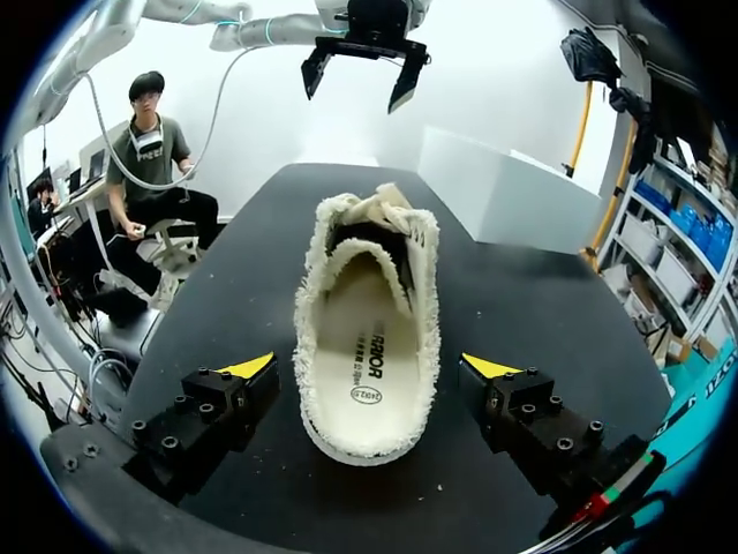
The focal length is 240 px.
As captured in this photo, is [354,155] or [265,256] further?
[354,155]

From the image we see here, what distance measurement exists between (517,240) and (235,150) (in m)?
1.625

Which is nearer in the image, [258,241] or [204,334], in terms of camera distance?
[204,334]

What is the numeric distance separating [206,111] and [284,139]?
625 millimetres

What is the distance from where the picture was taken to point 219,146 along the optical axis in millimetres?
1214

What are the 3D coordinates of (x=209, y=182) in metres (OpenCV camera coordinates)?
(-1.152, -0.653, 1.369)

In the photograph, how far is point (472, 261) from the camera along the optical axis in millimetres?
299

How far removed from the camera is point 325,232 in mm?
130

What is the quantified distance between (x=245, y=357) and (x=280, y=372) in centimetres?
3.2

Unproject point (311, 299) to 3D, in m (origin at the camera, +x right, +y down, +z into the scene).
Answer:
(-0.031, 0.013, 0.126)

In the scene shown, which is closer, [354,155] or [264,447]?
[264,447]

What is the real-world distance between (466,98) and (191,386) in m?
1.673

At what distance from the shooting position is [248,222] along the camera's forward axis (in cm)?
32.2

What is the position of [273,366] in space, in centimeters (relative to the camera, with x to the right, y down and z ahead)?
(-4.7, 4.5, 10.7)

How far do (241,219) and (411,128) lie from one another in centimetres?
131.1

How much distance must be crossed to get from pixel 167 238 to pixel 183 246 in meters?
0.199

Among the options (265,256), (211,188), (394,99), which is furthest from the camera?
(211,188)

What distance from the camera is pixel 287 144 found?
1291 mm

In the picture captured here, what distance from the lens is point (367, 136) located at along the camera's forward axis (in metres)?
1.300

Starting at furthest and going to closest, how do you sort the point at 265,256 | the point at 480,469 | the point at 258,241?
the point at 258,241, the point at 265,256, the point at 480,469

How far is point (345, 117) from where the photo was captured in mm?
1215

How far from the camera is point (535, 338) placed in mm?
201

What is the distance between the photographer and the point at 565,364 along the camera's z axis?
174mm
